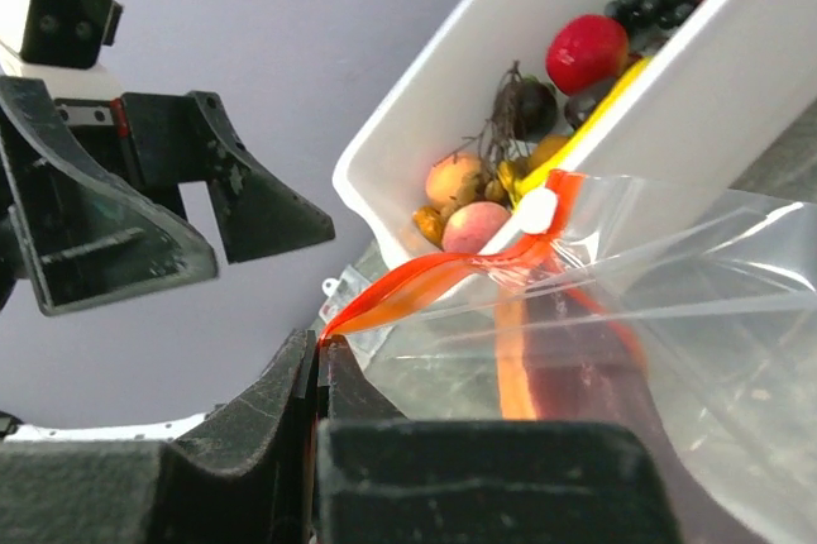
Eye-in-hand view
Is the tool tip left of the bag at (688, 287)?
Options: Yes | No
Answer:
Yes
What's the distance to the white bin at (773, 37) from the camera position?
Options: 32cm | 20cm
Answer:
32cm
Am I to the right of the white bin, meaning I should slide left?
Options: Yes | No
Answer:
No
tcp to the bag along the approach axis, how far
Options: 15cm | 9cm
Answer:
15cm
